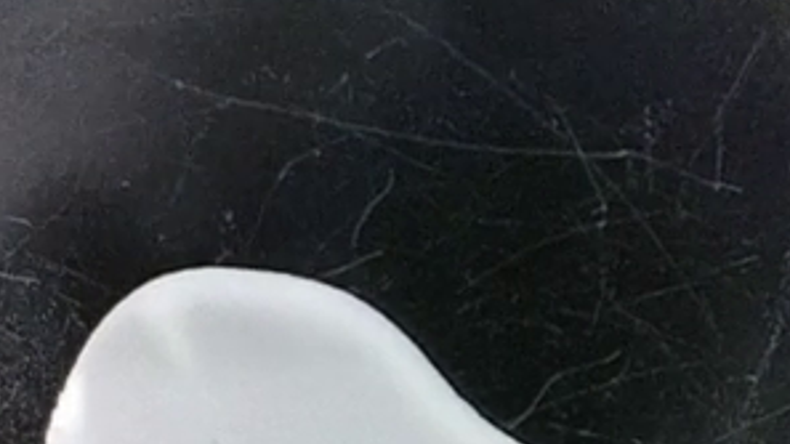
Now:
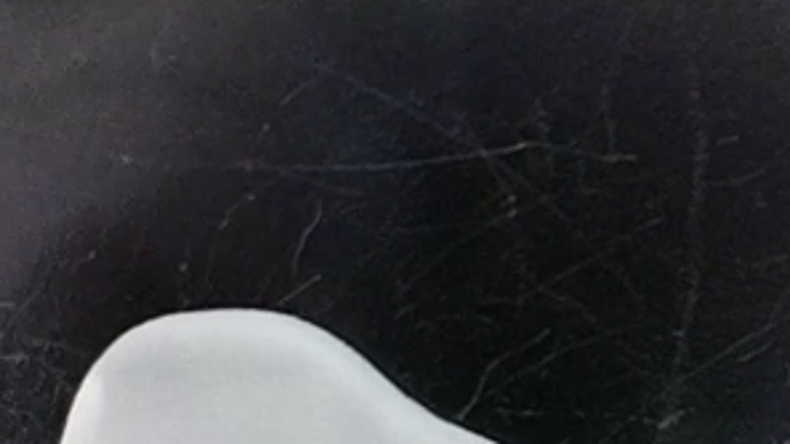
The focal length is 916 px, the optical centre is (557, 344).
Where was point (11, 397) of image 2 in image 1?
[15, 320]
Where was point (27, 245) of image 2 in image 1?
[54, 159]
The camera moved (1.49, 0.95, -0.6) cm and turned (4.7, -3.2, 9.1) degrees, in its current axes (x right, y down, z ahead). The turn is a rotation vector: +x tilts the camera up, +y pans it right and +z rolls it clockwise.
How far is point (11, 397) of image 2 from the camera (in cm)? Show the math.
Same point in image 1: (15, 320)
Lens distortion: too large to triangulate
Depth by eye ≈ 12.3 cm
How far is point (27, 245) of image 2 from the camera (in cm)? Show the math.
Same point in image 1: (54, 159)
Lens distortion: too large to triangulate
Depth by eye ≈ 12.2 cm
